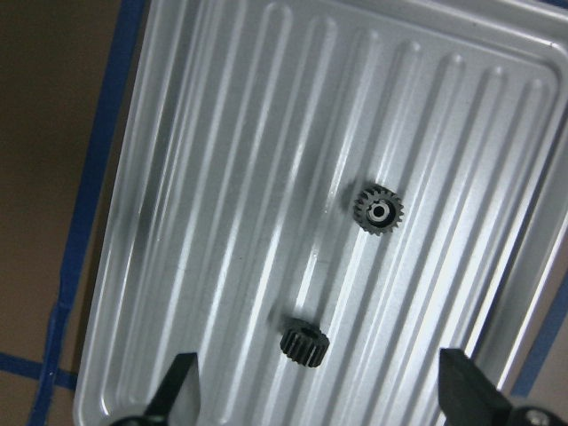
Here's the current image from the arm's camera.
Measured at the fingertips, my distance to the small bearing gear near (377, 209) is 0.07 m.
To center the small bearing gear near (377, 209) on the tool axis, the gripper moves 0.03 m right and 0.06 m up.
